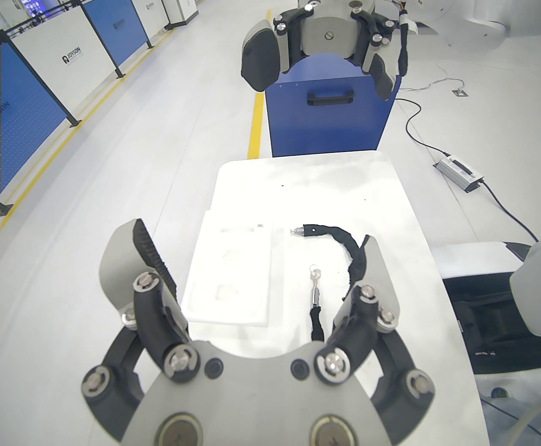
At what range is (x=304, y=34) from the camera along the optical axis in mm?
192

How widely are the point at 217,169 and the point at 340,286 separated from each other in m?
1.429

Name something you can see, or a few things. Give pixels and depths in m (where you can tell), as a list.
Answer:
- white foam tray (231, 270): 0.496 m
- blue cabinet (329, 123): 0.692 m
- small key (314, 275): 0.494 m
- white table (381, 190): 0.601 m
- black fabric-sleeved chain lock (334, 232)

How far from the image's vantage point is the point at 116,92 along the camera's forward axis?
2993mm

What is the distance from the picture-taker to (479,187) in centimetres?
123.9

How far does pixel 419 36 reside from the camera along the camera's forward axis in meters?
2.623

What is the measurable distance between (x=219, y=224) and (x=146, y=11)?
5903 millimetres

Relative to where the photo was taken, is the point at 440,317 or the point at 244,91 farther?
the point at 244,91

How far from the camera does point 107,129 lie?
2.359 metres

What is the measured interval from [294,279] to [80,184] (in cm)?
230.4

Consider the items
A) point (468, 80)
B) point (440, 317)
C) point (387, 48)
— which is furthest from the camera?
point (468, 80)

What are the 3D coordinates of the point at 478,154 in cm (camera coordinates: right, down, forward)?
(166.3, -54.7, 139.7)

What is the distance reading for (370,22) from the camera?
0.555 ft

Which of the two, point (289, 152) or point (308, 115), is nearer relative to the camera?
point (308, 115)

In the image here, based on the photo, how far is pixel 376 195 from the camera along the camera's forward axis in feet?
1.947

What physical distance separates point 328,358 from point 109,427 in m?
0.064

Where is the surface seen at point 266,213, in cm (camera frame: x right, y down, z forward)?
(2.2, -3.8, 57.3)

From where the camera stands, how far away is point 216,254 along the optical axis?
1.733 ft
